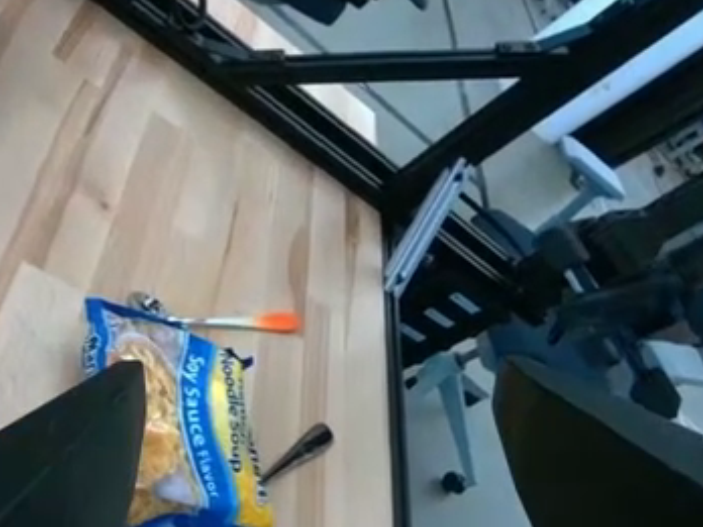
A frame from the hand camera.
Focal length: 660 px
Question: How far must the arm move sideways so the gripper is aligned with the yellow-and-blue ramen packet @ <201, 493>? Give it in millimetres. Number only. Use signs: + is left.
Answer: 42

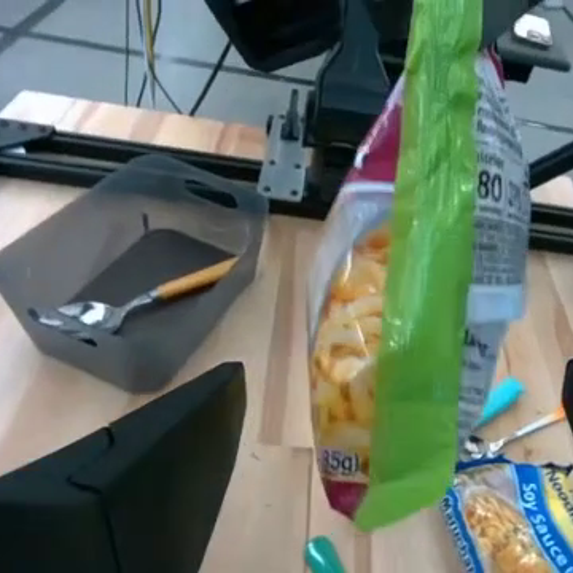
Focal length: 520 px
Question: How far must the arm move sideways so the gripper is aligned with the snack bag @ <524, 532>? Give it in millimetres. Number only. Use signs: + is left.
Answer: -94

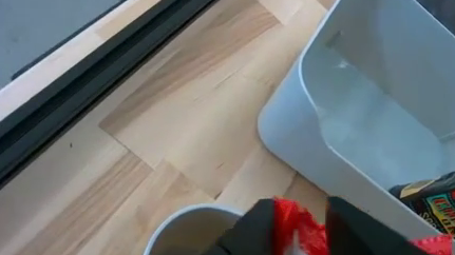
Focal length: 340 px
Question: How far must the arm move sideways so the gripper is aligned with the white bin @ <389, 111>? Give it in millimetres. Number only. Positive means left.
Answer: -100

